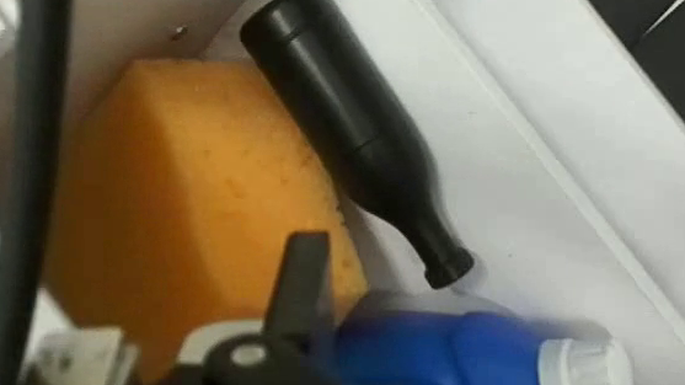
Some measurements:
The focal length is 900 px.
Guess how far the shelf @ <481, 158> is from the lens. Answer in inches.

About 12.0in from the camera.

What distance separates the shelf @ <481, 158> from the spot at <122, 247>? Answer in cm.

Approximately 12.1cm.

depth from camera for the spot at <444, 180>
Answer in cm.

The camera is 31.4cm from the spot at <444, 180>.

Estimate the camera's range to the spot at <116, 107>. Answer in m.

Approximately 0.293m.

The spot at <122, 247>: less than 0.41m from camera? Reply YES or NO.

YES.

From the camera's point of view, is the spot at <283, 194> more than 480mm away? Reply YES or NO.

NO.

